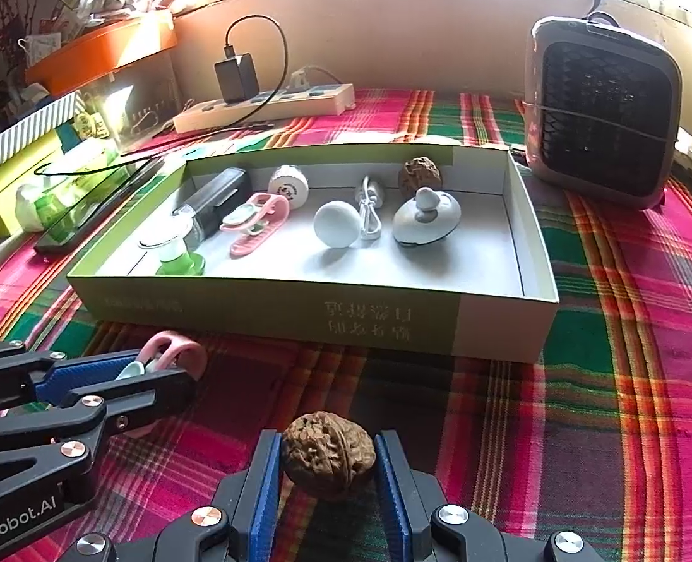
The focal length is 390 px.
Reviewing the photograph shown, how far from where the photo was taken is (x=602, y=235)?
211mm

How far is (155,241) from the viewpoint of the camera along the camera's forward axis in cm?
19.2

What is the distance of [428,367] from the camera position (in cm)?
15.3

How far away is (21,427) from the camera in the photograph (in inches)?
2.87

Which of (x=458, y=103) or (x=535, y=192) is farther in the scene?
(x=458, y=103)

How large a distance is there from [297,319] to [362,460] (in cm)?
7.2

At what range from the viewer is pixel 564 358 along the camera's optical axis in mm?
147

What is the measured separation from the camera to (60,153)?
443 mm

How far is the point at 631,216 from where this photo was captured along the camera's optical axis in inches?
9.01

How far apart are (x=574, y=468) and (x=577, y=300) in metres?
0.090

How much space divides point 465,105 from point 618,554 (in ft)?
1.584

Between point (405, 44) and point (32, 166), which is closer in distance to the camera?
point (32, 166)

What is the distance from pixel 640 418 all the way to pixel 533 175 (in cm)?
20.8

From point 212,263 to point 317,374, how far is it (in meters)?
0.109

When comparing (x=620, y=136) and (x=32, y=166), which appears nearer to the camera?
(x=620, y=136)

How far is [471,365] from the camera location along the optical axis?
0.151 m

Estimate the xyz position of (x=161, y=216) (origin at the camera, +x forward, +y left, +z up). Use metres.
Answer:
(0.259, 0.133, 0.051)

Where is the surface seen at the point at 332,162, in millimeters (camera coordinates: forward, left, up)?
(262, 9, 83)

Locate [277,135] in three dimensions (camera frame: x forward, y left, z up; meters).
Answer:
(0.393, 0.070, 0.158)

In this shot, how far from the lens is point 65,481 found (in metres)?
0.068

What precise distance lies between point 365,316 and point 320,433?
5.6cm

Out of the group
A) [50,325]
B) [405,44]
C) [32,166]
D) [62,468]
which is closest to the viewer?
[62,468]

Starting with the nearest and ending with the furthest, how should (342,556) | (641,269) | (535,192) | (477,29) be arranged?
(342,556) → (641,269) → (535,192) → (477,29)
